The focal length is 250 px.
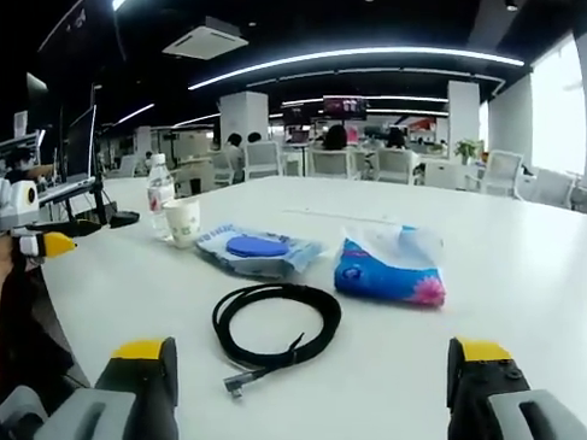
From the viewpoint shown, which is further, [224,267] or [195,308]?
[224,267]

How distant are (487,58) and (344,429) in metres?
4.835

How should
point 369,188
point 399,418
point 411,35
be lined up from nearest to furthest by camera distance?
point 399,418, point 369,188, point 411,35

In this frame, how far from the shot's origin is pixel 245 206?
749mm

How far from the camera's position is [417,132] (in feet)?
15.977

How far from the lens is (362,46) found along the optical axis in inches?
131.03

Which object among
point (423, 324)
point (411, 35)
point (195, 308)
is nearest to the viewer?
point (423, 324)

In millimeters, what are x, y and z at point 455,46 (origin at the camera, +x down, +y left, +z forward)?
(-2749, -2450, 2671)

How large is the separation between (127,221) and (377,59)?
480.1 cm

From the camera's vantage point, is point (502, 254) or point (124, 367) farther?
point (502, 254)

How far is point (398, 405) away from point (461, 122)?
5.165m

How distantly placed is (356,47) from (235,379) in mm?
4480

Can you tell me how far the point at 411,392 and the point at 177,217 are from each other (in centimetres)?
43.0

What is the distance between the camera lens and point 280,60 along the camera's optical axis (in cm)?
384.9

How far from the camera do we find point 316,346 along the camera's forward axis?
0.201 meters

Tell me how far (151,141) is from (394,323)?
6.191 m

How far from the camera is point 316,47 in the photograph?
11.359 ft

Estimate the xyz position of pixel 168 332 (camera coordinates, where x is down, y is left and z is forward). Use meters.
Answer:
(0.119, 0.137, 0.232)

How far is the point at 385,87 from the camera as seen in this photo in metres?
4.779

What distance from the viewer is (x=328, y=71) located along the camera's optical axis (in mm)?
4500

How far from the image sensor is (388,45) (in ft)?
10.312

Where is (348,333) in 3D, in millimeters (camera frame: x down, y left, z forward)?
(111, -54, 229)
